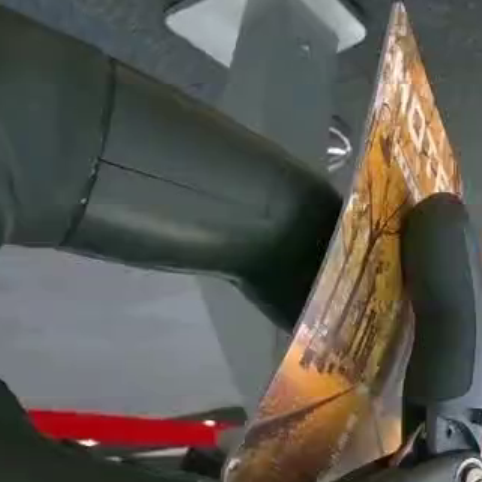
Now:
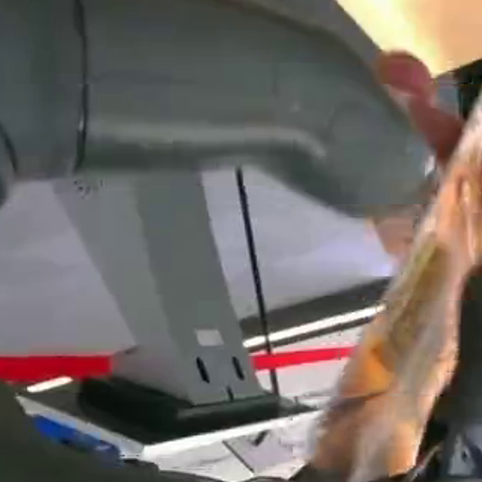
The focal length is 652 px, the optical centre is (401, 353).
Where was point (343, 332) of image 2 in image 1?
hidden
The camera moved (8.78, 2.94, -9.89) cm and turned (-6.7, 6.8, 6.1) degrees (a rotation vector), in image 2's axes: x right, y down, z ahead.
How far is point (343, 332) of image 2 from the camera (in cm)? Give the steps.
In image 1: hidden, so can't triangulate
Depth by eye ≈ 550.2 cm
